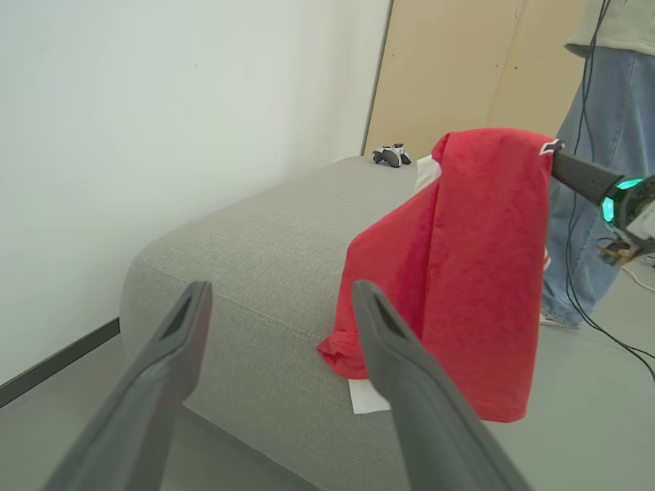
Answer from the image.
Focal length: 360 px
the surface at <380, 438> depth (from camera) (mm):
409
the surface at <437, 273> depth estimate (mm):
329
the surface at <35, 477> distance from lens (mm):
501
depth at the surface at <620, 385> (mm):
963
